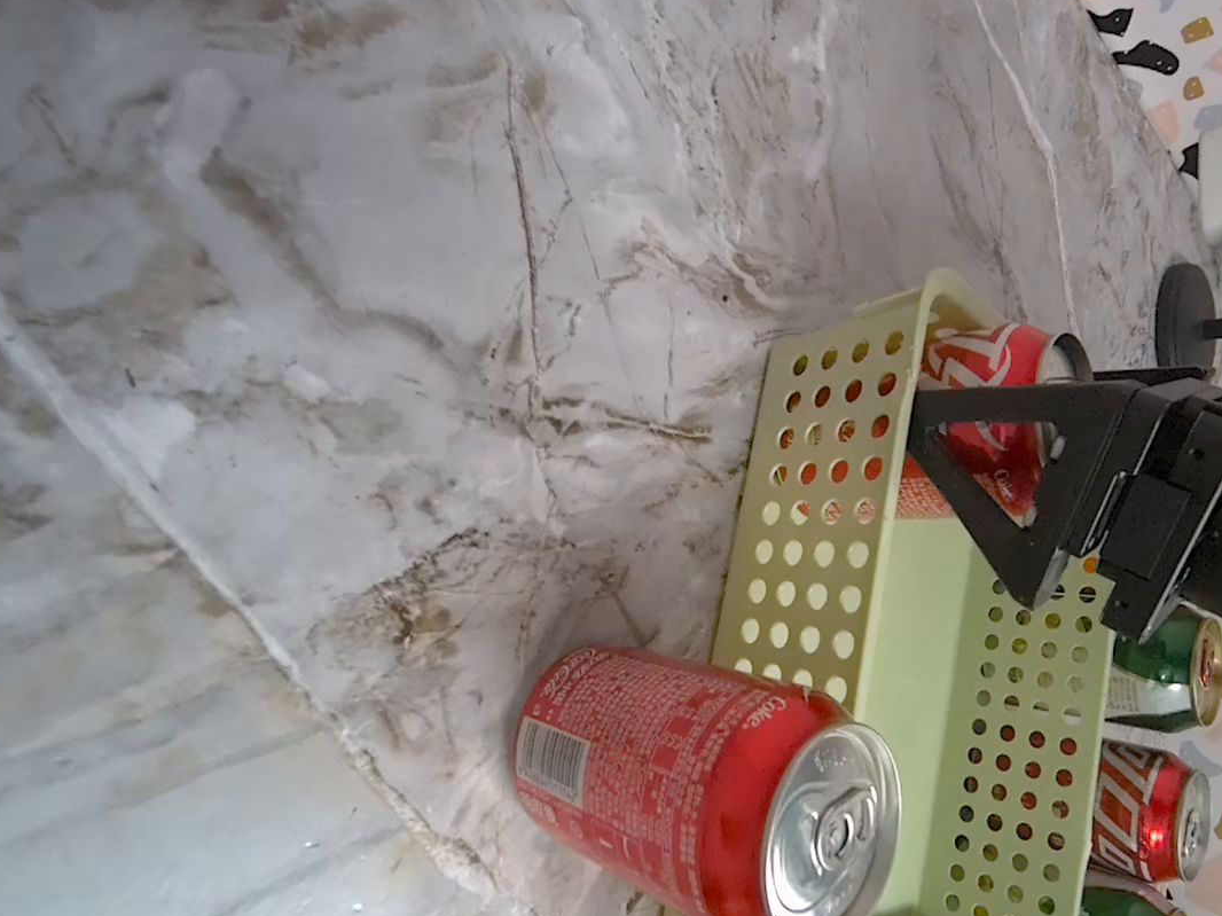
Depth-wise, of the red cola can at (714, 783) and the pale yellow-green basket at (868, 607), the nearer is the red cola can.
